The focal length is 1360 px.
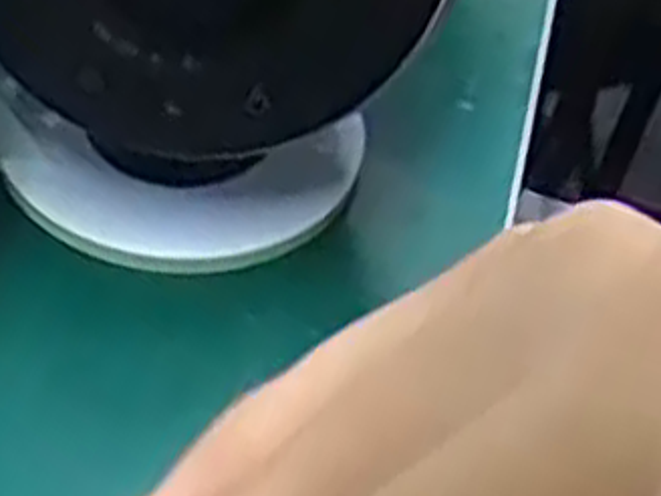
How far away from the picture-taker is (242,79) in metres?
0.260

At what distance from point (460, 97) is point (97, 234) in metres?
0.100

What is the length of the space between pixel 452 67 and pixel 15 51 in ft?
0.398

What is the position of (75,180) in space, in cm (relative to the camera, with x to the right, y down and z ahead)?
(-5.6, -1.5, 29.8)

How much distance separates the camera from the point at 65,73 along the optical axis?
0.262 m

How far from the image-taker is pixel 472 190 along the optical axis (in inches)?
13.24

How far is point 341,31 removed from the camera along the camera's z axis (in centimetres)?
25.8

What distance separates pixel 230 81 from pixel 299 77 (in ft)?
0.043

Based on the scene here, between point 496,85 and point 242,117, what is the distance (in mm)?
100

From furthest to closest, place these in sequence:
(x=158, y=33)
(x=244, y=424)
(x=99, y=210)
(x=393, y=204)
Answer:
(x=393, y=204)
(x=99, y=210)
(x=158, y=33)
(x=244, y=424)

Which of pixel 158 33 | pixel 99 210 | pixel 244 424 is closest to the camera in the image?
pixel 244 424

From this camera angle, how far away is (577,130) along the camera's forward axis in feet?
4.658

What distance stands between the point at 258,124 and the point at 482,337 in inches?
5.93

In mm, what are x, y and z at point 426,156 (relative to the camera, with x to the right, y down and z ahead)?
(23, -22, 332)

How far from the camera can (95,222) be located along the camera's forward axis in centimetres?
29.5

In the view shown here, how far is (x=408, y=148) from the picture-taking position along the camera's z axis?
330mm

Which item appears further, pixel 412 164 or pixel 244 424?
pixel 412 164

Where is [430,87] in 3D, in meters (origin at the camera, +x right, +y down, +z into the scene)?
(0.024, -0.039, 0.336)

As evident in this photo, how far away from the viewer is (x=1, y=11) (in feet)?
0.839

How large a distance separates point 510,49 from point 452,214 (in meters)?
0.049

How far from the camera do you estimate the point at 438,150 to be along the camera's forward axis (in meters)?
0.335

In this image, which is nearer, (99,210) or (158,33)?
(158,33)
